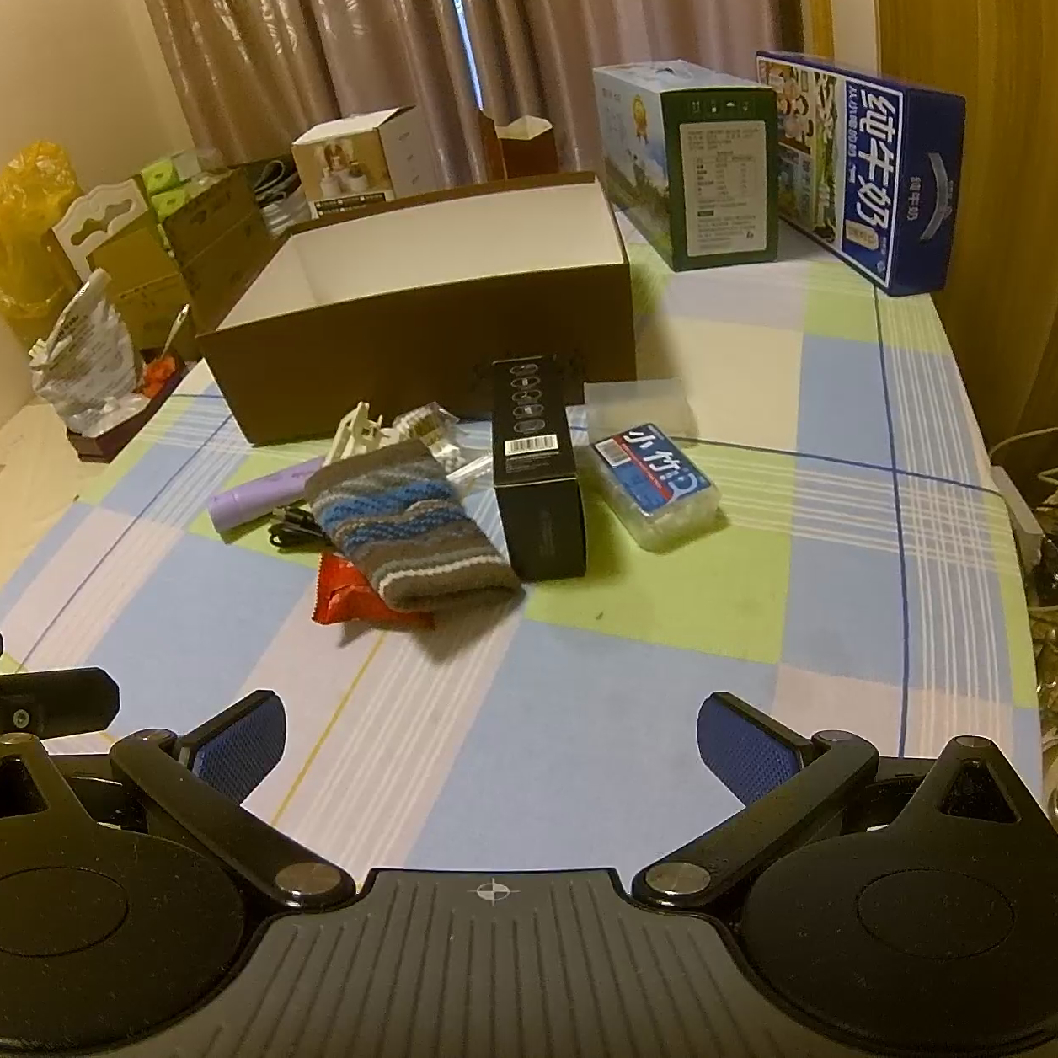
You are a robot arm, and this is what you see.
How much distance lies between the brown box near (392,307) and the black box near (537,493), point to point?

around 0.201 m

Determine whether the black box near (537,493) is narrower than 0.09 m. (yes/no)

yes

